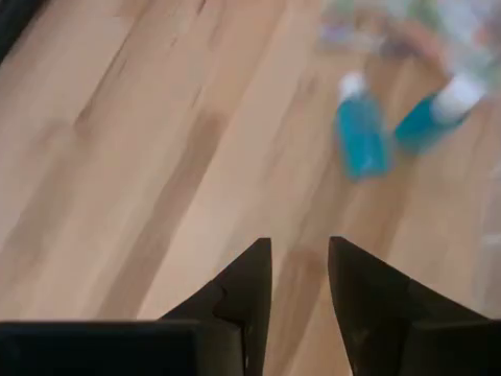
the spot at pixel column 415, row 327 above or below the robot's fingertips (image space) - below
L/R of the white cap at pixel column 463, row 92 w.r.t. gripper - right
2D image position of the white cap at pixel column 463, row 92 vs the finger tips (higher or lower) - higher
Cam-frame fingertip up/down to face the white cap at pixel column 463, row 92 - up
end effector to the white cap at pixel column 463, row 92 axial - 13.9 cm
